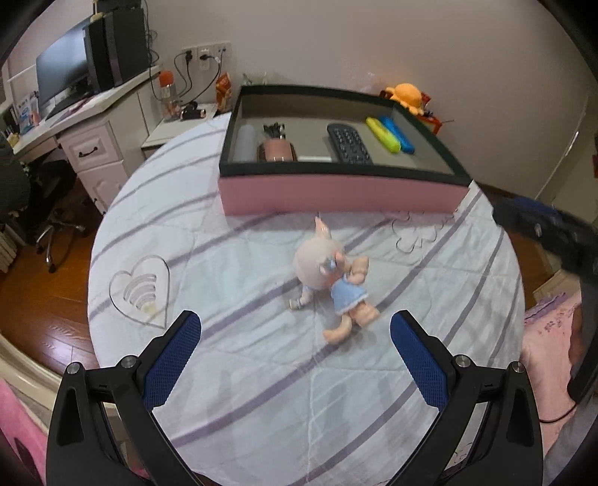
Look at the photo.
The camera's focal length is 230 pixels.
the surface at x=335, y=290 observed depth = 0.157 meters
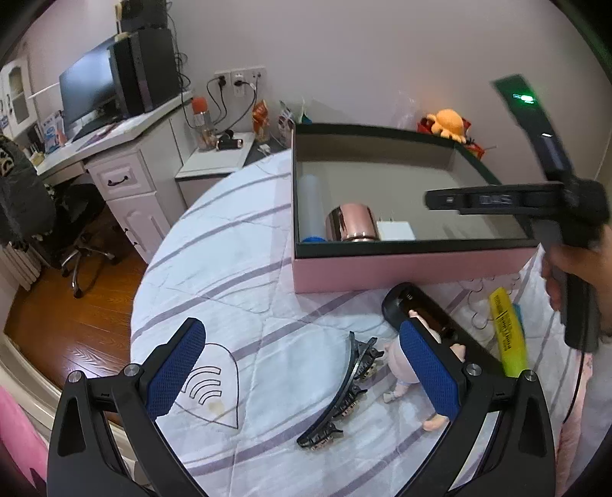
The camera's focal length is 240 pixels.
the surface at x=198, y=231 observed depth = 0.239 meters
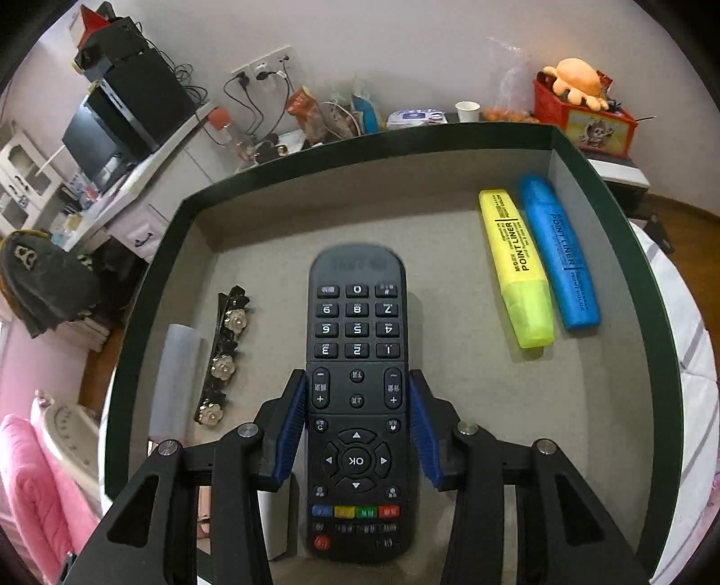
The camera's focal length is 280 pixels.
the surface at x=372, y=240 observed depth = 0.172 meters
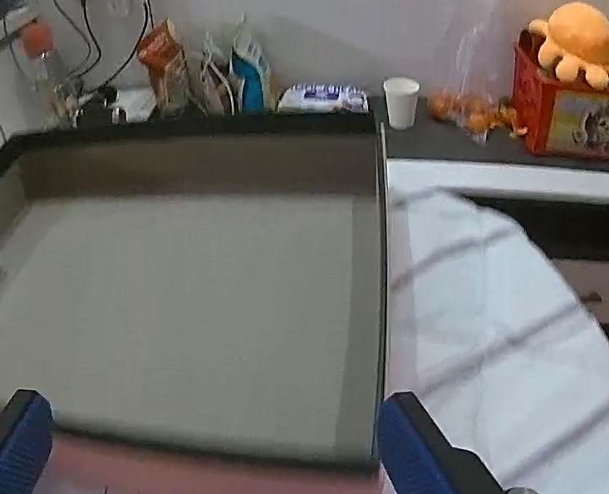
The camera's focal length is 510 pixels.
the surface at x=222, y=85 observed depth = 1.028 meters
